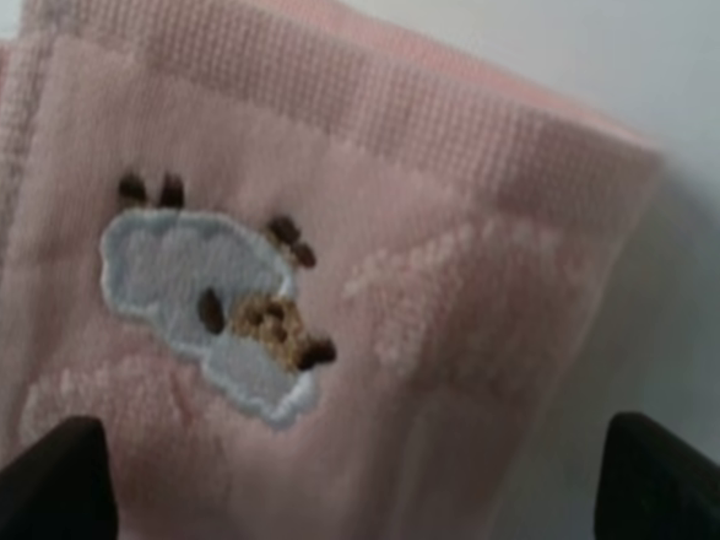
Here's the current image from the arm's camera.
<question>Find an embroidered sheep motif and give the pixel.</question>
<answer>column 220, row 311</answer>
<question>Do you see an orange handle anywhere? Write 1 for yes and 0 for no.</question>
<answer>0</answer>
